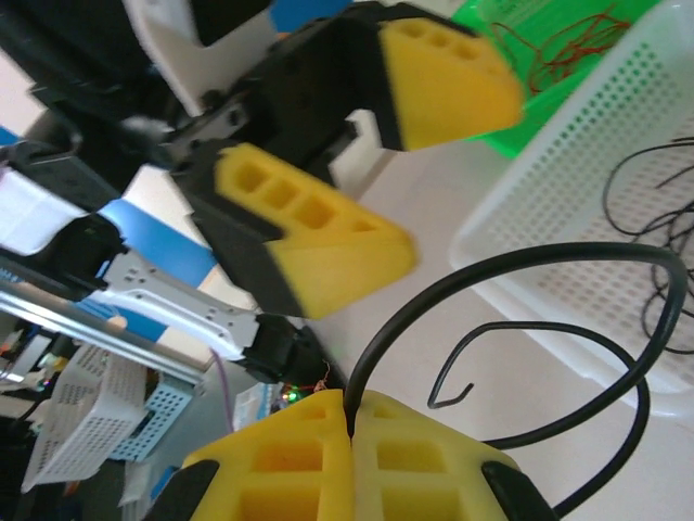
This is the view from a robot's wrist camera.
Prompt: Which is at less depth: the spot at (251, 84) or the spot at (370, 215)?
Response: the spot at (370, 215)

Prompt: The spot at (41, 194) vs the spot at (548, 414): is the first one farther from the camera? Yes or no?
Response: no

Prompt: Depth estimate for the spot at (75, 119), please.
Response: 22 centimetres

Prompt: Okay, the spot at (436, 179) versus the spot at (531, 346): which one's closer to the camera?
Response: the spot at (531, 346)

